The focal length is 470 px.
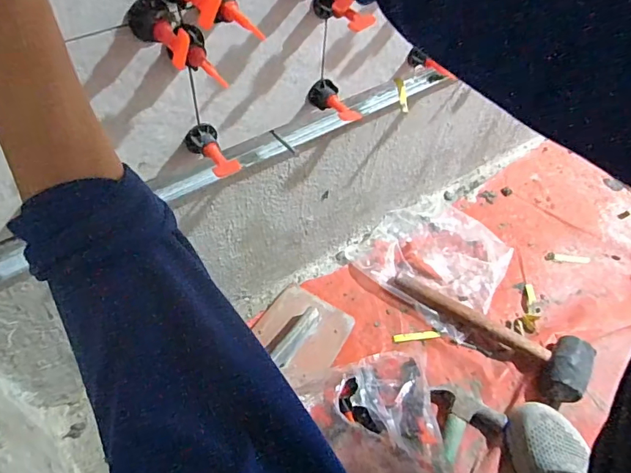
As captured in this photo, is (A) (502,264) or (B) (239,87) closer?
(B) (239,87)

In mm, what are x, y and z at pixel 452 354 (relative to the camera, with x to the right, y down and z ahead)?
(228, 197, 778)

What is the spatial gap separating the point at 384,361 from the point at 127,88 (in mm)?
539

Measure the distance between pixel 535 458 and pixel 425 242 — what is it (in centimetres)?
39.8

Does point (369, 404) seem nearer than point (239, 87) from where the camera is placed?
No

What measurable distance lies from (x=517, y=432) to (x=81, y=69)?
27.64 inches

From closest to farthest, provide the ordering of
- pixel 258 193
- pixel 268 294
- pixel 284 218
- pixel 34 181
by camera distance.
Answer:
pixel 34 181 → pixel 258 193 → pixel 284 218 → pixel 268 294

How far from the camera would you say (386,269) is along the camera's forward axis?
2.813 feet

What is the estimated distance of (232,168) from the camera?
44.7 cm

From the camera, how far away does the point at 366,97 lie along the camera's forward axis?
60.9 cm

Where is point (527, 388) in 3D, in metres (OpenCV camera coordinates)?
(0.340, 0.245, 0.751)

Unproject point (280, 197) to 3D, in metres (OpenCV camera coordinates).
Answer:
(-0.049, -0.054, 0.659)

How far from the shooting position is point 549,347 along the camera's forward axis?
2.518 ft

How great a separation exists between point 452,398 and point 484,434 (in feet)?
0.23

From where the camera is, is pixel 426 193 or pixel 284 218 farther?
pixel 426 193

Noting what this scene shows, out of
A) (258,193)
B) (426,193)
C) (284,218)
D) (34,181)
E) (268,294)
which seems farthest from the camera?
(426,193)

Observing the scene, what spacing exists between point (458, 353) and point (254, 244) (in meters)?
0.39

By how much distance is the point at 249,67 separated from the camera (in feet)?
1.47

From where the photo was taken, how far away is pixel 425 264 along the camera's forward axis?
883mm

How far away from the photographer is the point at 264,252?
2.413 ft

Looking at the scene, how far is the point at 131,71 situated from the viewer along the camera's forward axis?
1.239 ft

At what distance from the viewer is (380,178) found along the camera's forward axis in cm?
79.5

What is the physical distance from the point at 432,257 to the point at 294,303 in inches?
11.02
